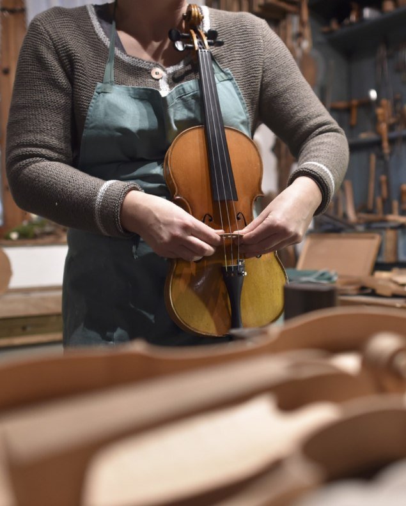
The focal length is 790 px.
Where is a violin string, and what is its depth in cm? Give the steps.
Position in the image: (224, 149)
Opposite edges: (206, 50), (239, 260)
Size in the image = √((239 − 206)² + (260 − 50)²) = 213 px
True size ≈ 39.8 cm
Distance from the camera = focal length × true size ÷ size in the image = 790 × 39.8 ÷ 213 = 147.6 cm
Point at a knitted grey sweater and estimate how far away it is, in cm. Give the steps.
Position in the image: (75, 80)
Opposite edges: (9, 121), (316, 98)
Size in the image = √((316 − 9)² + (121 − 98)²) = 308 px
True size ≈ 55.9 cm
Distance from the camera = focal length × true size ÷ size in the image = 790 × 55.9 ÷ 308 = 143.4 cm
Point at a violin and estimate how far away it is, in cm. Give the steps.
Position in the image: (220, 204)
Opposite edges: (192, 4), (227, 331)
Size in the image = √((227 − 192)² + (331 − 4)²) = 329 px
True size ≈ 60.1 cm
Distance from the camera = focal length × true size ÷ size in the image = 790 × 60.1 ÷ 329 = 144.3 cm
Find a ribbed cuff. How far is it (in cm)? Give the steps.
Position in the image: (112, 207)
Opposite edges: (107, 234), (117, 181)
Size in the image = √((117 − 107)² + (234 − 181)²) = 54 px
True size ≈ 9.2 cm
Distance from the camera = focal length × true size ÷ size in the image = 790 × 9.2 ÷ 54 = 134.6 cm
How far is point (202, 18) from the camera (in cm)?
153.9
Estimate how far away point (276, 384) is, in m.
0.767
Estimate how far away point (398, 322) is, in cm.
87.1
